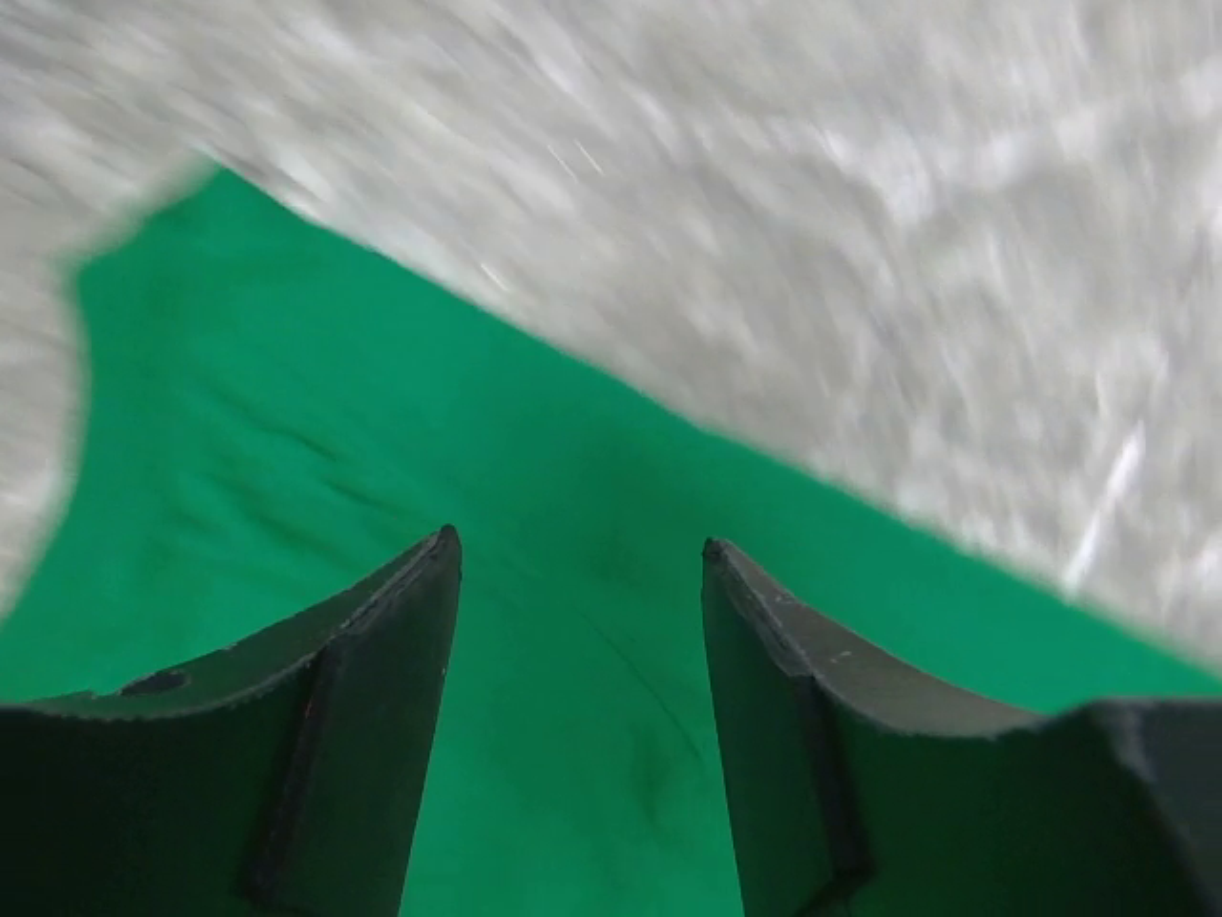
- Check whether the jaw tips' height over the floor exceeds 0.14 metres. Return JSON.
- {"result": false}
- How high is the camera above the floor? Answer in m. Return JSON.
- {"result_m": 0.258}
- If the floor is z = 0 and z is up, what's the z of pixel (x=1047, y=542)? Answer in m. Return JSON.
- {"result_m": 0.000}
